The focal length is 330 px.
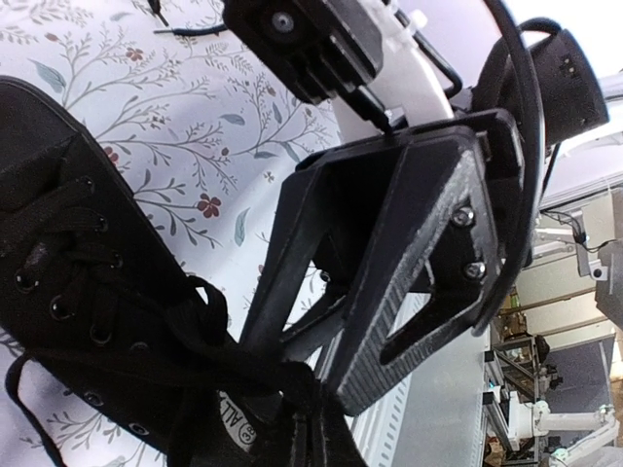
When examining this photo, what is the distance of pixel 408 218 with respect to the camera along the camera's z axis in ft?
0.276

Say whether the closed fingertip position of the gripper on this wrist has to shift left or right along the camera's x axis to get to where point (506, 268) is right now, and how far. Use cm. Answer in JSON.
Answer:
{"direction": "right", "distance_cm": 6.7}

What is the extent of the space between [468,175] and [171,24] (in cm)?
25.8

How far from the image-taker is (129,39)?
0.187 metres

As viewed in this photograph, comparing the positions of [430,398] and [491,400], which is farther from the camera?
[491,400]

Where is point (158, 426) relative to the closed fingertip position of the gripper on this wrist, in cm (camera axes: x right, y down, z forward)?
(-5.5, 2.0, 0.4)

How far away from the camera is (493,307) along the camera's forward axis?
0.103 metres

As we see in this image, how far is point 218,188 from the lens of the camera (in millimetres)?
220

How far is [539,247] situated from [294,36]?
138.5 cm

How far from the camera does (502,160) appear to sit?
10.2 cm

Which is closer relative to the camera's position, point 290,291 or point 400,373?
point 400,373

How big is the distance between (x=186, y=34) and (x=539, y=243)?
1.361 metres

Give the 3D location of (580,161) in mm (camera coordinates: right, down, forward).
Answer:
(575, -141, 530)

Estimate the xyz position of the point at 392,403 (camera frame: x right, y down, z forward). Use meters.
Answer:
(0.088, 0.182, 0.306)

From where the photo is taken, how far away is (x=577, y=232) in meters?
0.607

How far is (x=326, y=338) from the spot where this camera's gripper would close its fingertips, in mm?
31

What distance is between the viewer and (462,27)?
19.22 inches

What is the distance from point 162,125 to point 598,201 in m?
0.831

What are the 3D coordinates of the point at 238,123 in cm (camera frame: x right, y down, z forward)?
(-5.6, -8.5, 25.5)

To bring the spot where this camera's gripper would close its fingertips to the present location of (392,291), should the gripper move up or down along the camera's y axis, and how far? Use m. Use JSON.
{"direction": "up", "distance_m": 0.037}

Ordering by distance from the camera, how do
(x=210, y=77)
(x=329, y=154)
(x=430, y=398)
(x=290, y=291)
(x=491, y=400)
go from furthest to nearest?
(x=491, y=400) → (x=430, y=398) → (x=210, y=77) → (x=329, y=154) → (x=290, y=291)

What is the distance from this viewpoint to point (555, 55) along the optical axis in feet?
0.378

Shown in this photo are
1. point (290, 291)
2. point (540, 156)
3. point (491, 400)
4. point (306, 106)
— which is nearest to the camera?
point (540, 156)

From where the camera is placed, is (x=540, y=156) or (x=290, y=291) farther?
(x=290, y=291)

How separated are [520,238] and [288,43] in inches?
3.82

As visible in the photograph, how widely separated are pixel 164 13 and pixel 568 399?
4030 millimetres

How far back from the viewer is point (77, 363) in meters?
0.089
